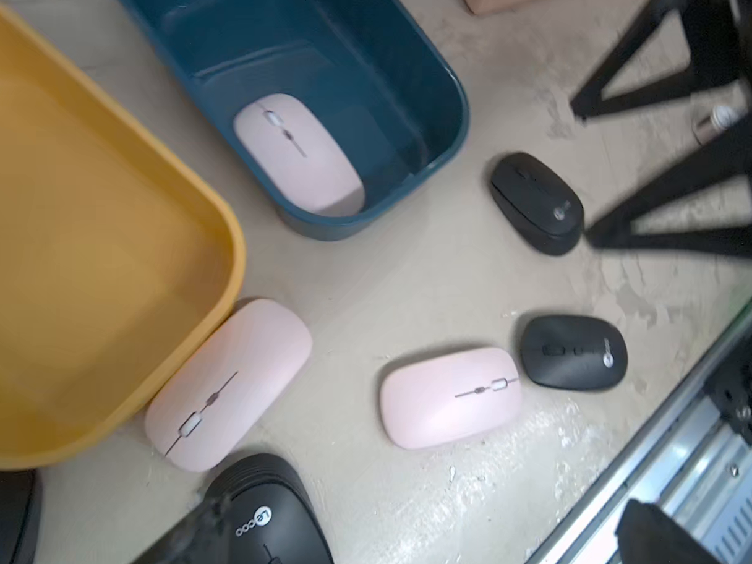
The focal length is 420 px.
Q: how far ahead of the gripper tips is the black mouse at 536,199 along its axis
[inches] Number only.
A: 11.2
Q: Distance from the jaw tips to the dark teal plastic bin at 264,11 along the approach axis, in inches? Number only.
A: 13.5
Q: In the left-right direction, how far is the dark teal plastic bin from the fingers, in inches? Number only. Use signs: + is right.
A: -5.6
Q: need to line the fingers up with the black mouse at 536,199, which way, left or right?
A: right
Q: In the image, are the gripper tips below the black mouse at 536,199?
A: yes
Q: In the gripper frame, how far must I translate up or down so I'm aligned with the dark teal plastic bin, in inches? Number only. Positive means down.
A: -4.9
